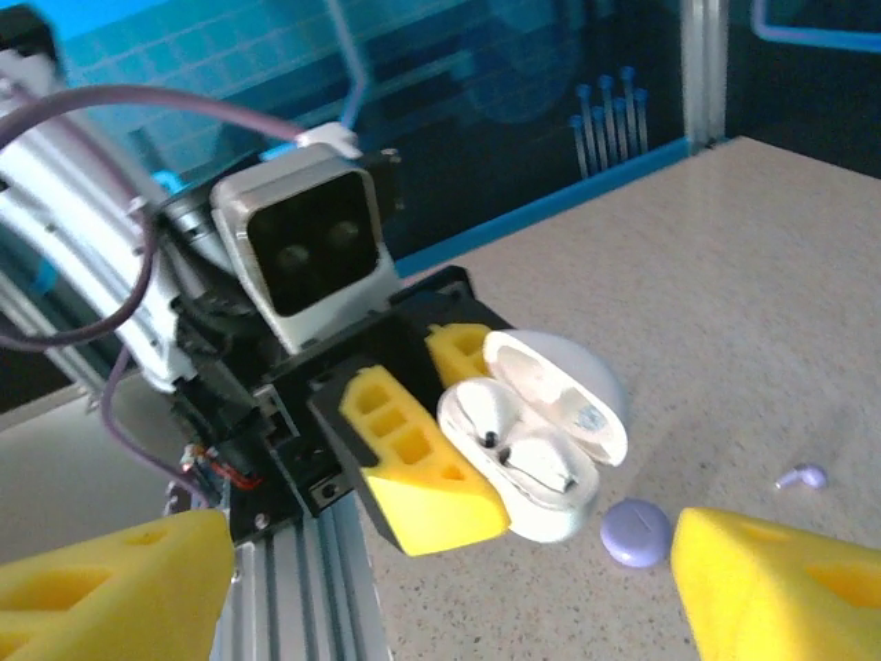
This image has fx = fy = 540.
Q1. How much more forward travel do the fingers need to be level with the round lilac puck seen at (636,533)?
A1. 212 mm

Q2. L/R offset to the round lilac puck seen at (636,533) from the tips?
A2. 136 mm right

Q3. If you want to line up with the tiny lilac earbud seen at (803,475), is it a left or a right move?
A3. right

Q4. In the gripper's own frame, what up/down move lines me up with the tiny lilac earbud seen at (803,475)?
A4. 192 mm down

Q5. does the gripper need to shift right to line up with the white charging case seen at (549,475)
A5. yes

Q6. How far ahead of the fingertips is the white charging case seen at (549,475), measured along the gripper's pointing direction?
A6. 32 mm

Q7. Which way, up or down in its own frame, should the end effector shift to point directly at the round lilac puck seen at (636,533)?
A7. down

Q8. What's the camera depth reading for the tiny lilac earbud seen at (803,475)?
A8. 390 mm

